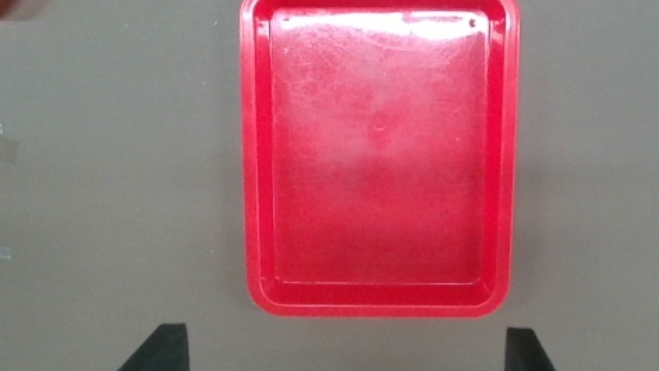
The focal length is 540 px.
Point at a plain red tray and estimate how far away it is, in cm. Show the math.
Pixel: (379, 84)
Edges: (244, 147), (513, 147)
Size in pixels = 513 - 244 = 269 px
Real size ~ 26.1 cm
Depth = focal length * real size / size in pixels = 540 * 26.1 / 269 = 52.4 cm
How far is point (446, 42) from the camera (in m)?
0.537
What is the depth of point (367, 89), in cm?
54.4
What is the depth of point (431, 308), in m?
0.545
